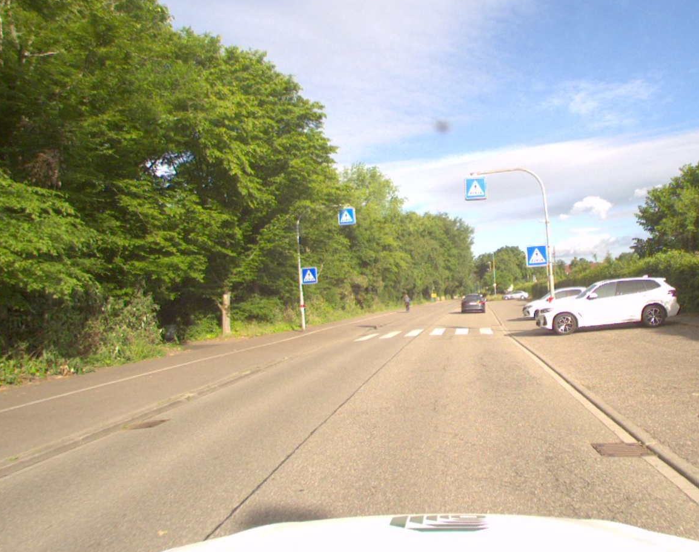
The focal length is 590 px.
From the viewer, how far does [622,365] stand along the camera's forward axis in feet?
35.2

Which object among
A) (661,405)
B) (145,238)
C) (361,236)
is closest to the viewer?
(661,405)

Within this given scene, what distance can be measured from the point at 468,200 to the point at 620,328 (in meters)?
7.15

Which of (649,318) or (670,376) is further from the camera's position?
(649,318)

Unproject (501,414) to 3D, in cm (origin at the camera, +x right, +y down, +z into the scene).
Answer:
(201, 177, 737)

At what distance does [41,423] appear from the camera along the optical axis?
31.2ft

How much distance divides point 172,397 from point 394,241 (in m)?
65.9

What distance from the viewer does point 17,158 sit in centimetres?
1533

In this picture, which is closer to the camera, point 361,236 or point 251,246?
point 251,246

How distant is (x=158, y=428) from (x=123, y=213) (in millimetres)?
12339

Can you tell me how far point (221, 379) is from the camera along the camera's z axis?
13.5 m

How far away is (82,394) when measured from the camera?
12331mm

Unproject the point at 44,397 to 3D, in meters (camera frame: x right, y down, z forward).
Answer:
(-5.72, 2.32, 12.18)

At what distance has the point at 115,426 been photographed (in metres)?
9.04

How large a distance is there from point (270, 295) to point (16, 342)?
19038mm

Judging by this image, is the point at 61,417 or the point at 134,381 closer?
the point at 61,417

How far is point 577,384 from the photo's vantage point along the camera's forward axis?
927 centimetres

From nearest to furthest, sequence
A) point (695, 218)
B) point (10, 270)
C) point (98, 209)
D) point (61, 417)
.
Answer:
point (61, 417), point (10, 270), point (98, 209), point (695, 218)

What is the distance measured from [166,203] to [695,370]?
17.1 m

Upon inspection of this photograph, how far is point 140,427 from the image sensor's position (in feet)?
30.2

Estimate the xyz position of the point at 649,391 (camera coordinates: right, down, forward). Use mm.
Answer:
(4411, 1665, 7997)

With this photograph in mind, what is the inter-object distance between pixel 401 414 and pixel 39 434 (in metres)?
4.98

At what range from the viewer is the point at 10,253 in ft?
37.5
